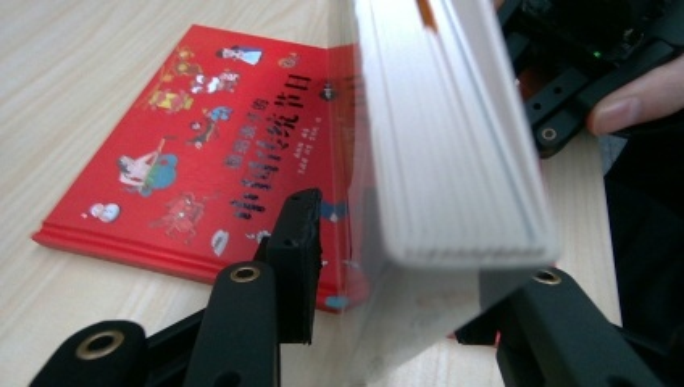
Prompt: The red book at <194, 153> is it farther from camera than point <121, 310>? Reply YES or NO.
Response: YES

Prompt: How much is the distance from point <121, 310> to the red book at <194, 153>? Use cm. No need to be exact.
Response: 8 cm

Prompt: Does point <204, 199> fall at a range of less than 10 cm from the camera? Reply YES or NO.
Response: NO

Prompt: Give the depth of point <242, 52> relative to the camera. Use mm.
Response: 240 mm

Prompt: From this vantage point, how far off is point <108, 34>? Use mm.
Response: 258 mm

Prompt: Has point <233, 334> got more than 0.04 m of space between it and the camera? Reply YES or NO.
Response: YES

